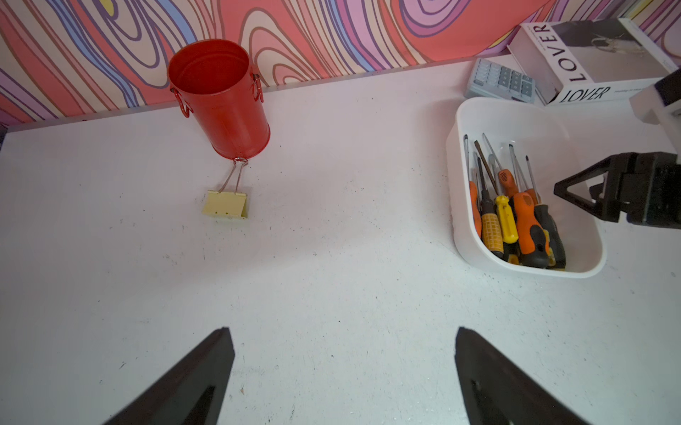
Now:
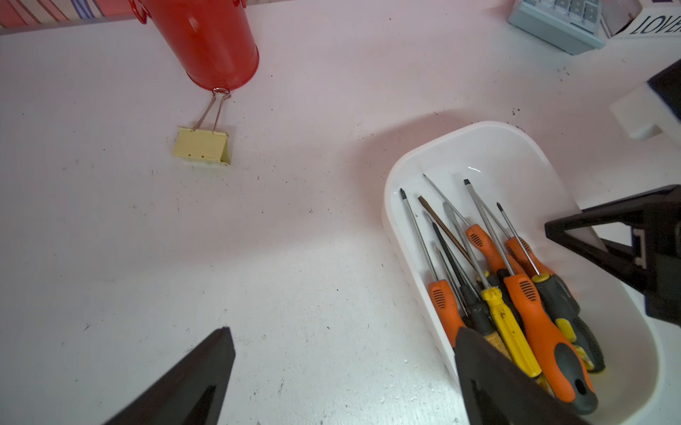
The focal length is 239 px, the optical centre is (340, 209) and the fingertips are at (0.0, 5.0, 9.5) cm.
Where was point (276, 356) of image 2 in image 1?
[288, 384]
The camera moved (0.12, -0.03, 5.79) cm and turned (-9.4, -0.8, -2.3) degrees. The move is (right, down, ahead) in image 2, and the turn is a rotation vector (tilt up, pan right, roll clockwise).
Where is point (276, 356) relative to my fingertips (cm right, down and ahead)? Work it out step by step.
Match in image 1: (288, 384)
Lens distortion: small, but non-square pixels can throw off triangulation
Depth ≈ 22.7 cm
Right of the camera ≈ -6.1 cm
Down from the camera ≈ 13.2 cm
From the fingertips = (right, down, depth) - fingertips = (-6.1, 13.2, 22.7) - (0.0, 5.0, 9.5) = (-6.1, 8.2, 13.2) cm
Would the fingertips close on that exact spot? no
